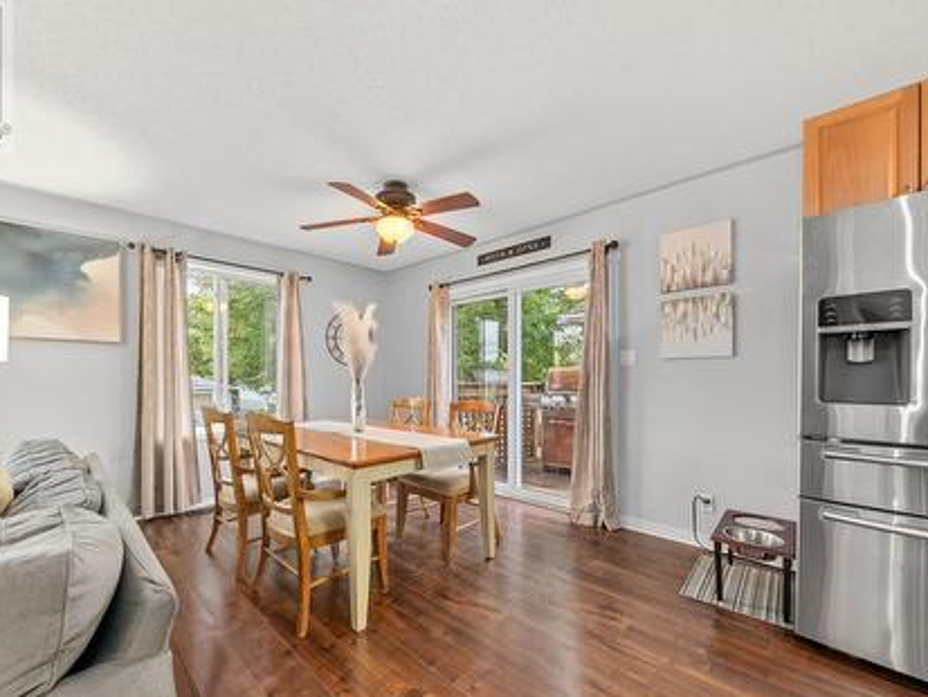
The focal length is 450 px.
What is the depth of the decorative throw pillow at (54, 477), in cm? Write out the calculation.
Opposite edges: (11, 479), (97, 480)
Real size: about 29.5 cm
Apparent size = sqrt((97 - 11)^2 + (480 - 479)^2) = 86 px
Depth = focal length * real size / apparent size = 450 * 29.5 / 86 = 154.4 cm
